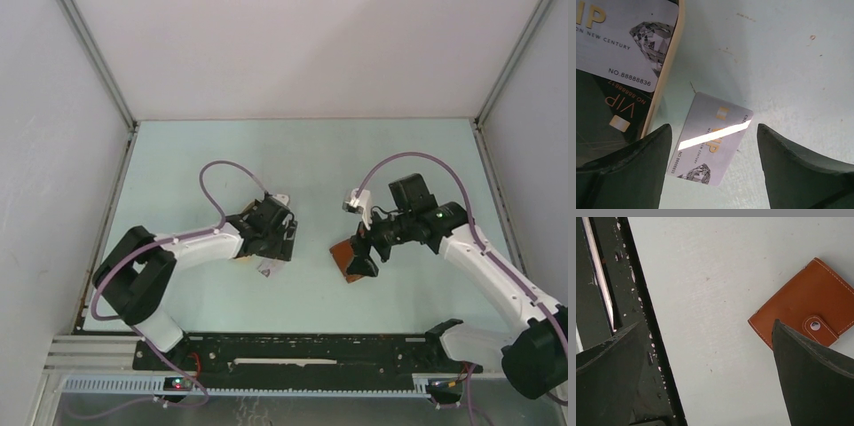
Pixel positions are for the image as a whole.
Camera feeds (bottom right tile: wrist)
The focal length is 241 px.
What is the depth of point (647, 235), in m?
0.33
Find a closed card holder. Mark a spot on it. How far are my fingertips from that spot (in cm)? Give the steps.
Where the fingertips would meet: pixel (708, 327), depth ≈ 14.9 cm
Closed card holder: pixel (810, 305), depth ≈ 25.3 cm
Ahead = object depth - fingertip depth = 25.3 - 14.9 = 10.4 cm
Right of the fingertips ≈ 10.6 cm
Down from the fingertips ≈ -1.1 cm
Distance = √(ahead² + right² + down²) = √(10.4² + 10.6² + (-1.1)²) = 14.9 cm
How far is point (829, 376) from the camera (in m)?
0.08
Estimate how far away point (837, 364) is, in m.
0.08
